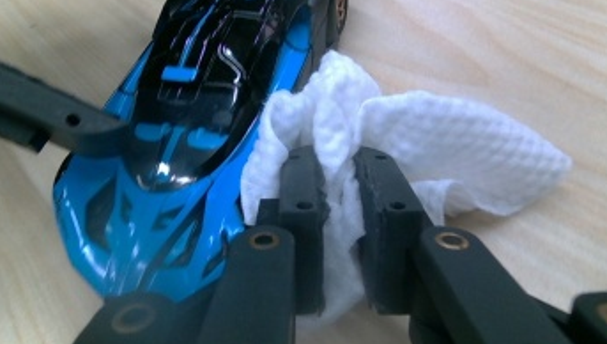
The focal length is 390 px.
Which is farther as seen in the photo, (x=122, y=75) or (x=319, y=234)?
(x=122, y=75)

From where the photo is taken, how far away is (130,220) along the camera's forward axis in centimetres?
10.5

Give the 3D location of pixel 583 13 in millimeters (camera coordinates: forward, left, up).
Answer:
(134, -99, 56)

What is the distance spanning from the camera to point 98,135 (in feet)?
0.299

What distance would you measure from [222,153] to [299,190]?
0.041m

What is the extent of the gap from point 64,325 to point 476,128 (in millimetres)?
129

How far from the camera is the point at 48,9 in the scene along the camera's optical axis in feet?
0.670

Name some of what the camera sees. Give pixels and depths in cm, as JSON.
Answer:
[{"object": "white wipe", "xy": [422, 142], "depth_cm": 8.7}]

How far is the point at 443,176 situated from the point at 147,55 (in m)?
0.103

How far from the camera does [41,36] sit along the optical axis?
19.4 cm

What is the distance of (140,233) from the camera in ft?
0.339

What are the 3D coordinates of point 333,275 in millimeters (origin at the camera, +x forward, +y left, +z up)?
(82, -6, -22)

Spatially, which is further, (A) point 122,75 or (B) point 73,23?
(B) point 73,23

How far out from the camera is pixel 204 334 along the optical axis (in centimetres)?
4.8

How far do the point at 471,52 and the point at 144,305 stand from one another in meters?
0.131

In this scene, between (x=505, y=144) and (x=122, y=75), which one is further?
(x=122, y=75)

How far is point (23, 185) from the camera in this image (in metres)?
0.147

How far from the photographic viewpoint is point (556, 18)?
0.444ft
